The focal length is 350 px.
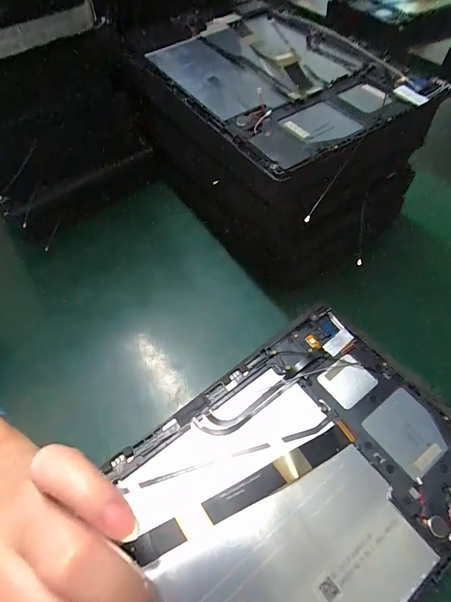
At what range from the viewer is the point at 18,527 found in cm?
12.3

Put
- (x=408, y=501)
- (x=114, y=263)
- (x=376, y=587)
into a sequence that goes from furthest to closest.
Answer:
(x=114, y=263) > (x=408, y=501) > (x=376, y=587)

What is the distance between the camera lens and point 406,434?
218 mm

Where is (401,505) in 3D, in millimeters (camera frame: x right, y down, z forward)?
(96, 112, 197)

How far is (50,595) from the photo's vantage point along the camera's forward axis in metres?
0.110

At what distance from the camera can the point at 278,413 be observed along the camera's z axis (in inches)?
8.88

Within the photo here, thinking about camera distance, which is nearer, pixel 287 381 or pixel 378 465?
pixel 378 465

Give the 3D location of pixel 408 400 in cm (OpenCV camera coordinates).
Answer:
(11.8, 6.4, 23.0)

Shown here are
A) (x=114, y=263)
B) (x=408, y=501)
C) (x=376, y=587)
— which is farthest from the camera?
(x=114, y=263)

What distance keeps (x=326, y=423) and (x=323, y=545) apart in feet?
0.208

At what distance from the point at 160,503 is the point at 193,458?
2.9 centimetres

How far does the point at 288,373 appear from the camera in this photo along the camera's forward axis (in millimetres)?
239

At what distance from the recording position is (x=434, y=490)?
0.656ft

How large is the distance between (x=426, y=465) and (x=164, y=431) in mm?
155

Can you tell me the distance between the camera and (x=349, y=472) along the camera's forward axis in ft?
0.676

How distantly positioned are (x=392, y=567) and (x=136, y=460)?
14.5cm

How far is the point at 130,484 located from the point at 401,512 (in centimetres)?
15.1

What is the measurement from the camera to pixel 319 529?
0.627ft

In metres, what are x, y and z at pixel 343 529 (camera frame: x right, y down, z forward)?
(0.063, 0.122, 0.191)

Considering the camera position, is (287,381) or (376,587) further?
(287,381)

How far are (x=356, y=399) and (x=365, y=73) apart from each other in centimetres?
23.2

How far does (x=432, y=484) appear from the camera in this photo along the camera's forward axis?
202 mm

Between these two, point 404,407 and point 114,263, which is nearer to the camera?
point 404,407
